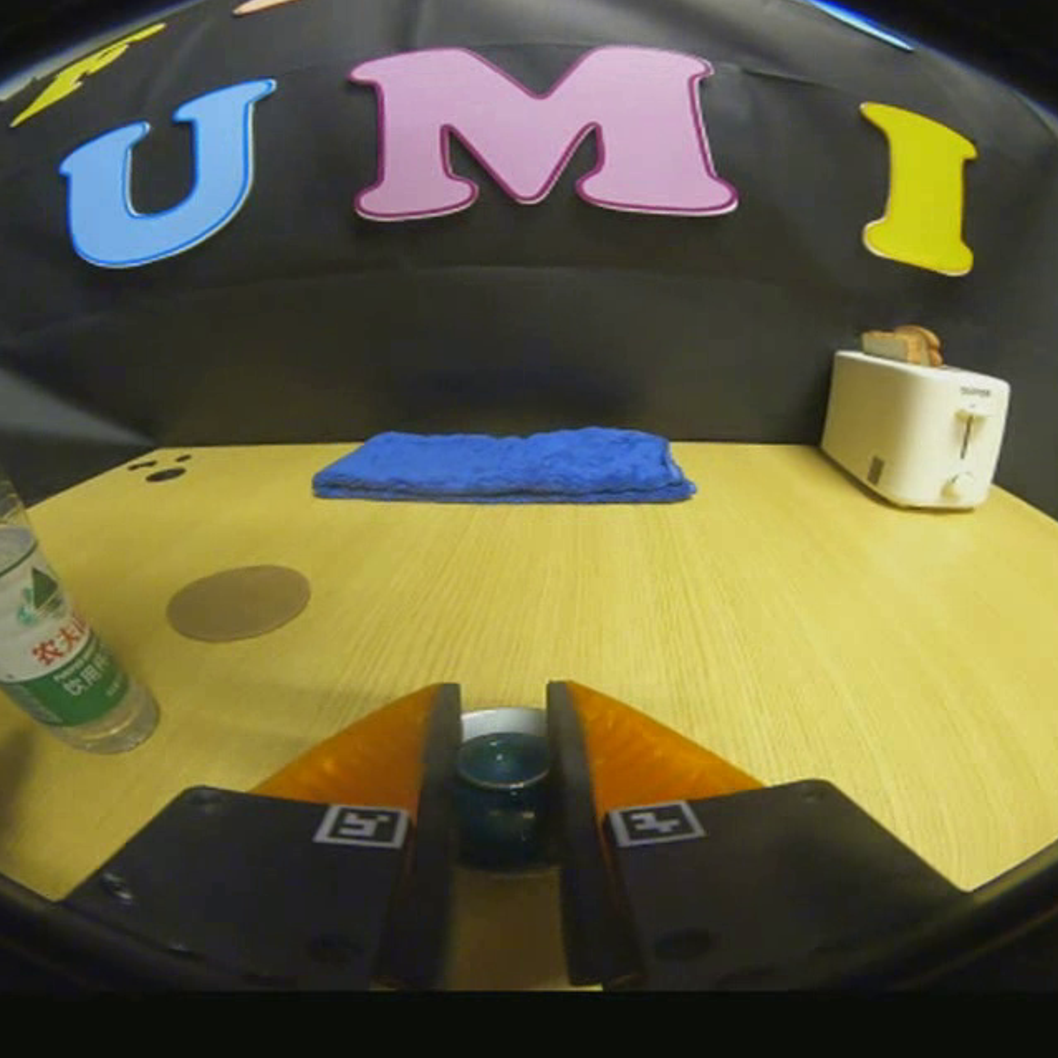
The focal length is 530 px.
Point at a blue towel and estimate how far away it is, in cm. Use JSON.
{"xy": [596, 462], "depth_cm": 51.9}
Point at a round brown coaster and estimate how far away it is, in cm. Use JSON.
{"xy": [235, 603], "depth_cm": 31.9}
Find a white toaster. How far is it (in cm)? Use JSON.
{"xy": [913, 437], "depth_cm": 37.4}
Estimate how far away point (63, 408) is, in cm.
62.9
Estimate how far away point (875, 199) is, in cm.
40.1
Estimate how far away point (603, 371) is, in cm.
58.0
